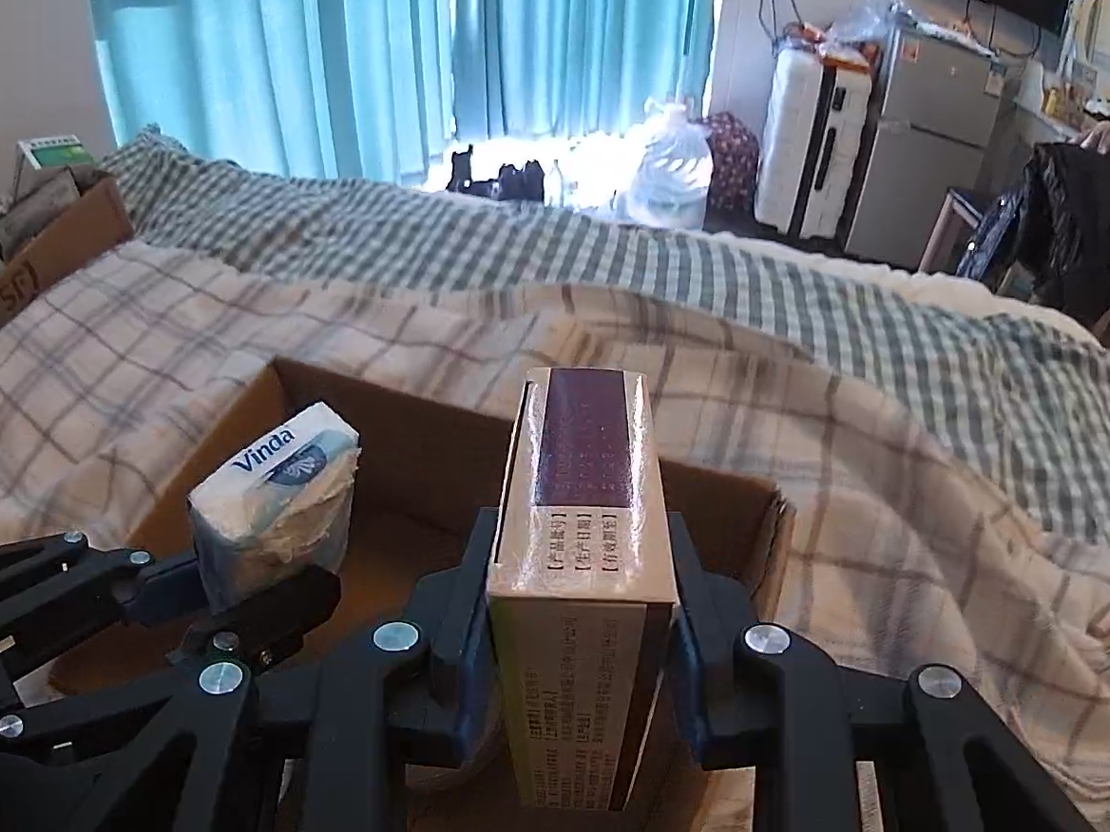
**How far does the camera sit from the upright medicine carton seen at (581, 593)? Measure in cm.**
The camera is 8 cm from the upright medicine carton seen at (581, 593).

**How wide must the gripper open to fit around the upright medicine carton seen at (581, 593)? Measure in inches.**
Something like 1 in.

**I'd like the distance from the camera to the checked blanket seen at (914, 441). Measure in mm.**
It's 278 mm away.

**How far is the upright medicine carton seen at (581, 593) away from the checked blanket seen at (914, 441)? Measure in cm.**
I'd say 27 cm.

